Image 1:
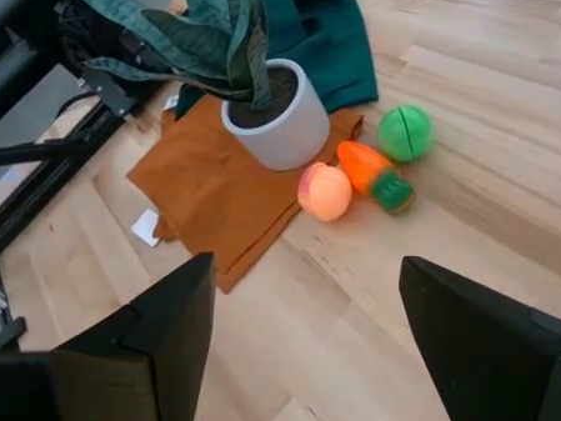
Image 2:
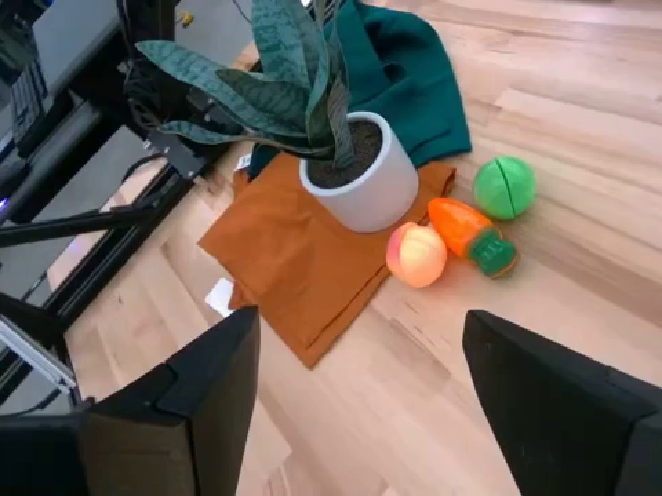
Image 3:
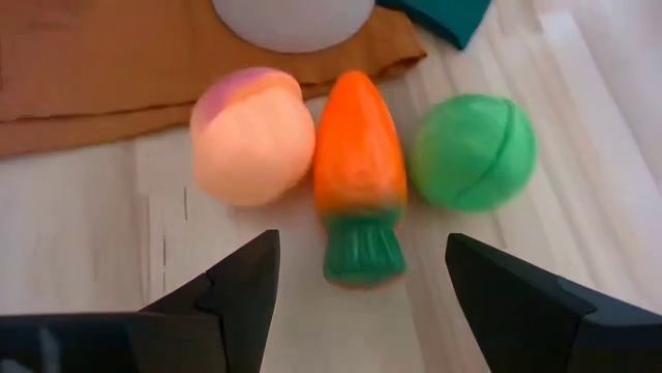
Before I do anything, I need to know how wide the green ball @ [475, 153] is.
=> 4.7 cm wide.
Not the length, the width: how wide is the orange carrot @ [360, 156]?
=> It measures about 3.6 cm.
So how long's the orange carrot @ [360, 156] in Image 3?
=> I'd say 9.0 cm.
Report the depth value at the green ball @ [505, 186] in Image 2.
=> The camera is 34.9 cm from the green ball @ [505, 186] in Image 2.
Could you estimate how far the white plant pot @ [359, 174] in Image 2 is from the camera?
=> Depth: 40.0 cm.
